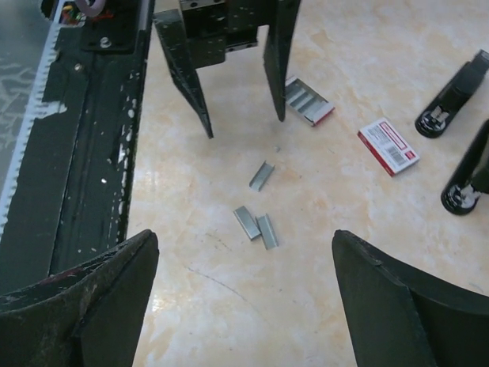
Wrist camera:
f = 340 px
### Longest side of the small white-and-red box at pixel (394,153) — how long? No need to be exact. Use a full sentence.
End to end, the small white-and-red box at pixel (394,153) spans about 0.07 metres.

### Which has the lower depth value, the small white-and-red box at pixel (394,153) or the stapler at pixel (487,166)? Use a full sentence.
Between the small white-and-red box at pixel (394,153) and the stapler at pixel (487,166), the one closer to the camera is the stapler.

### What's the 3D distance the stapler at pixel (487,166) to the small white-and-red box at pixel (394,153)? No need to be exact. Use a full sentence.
The distance of the stapler at pixel (487,166) from the small white-and-red box at pixel (394,153) is about 0.09 metres.

